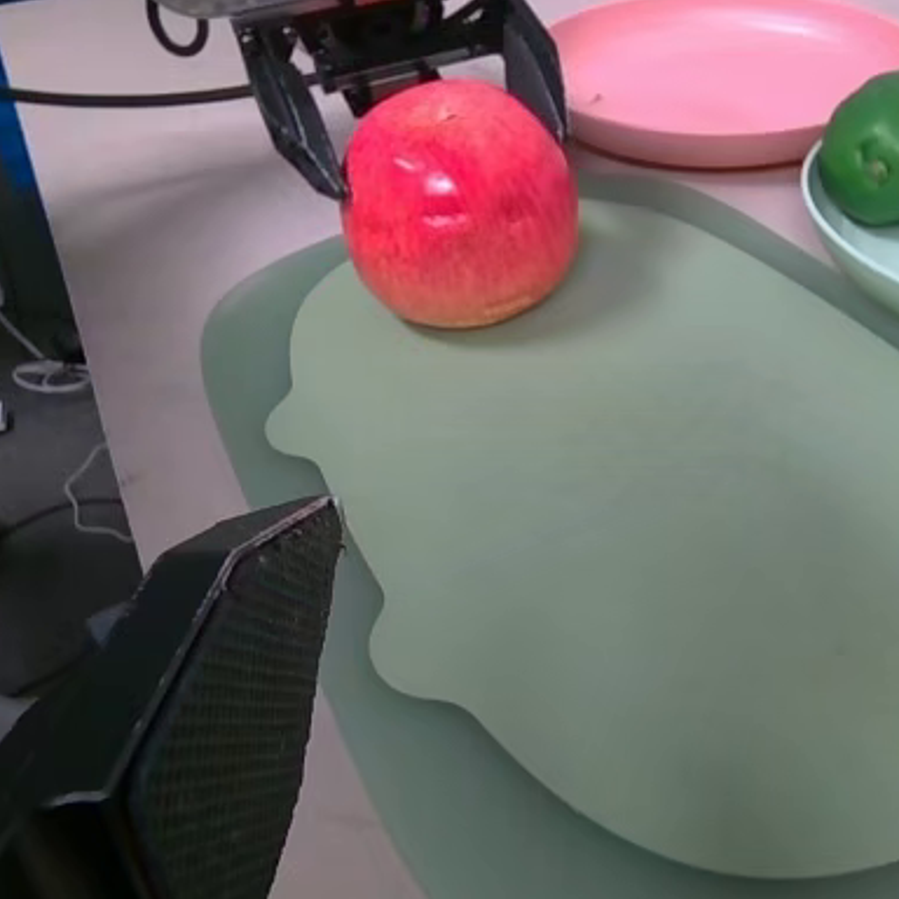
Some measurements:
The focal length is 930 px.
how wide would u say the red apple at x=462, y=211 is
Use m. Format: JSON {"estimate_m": 0.074}
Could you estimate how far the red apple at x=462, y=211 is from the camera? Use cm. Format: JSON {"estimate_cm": 28.1}
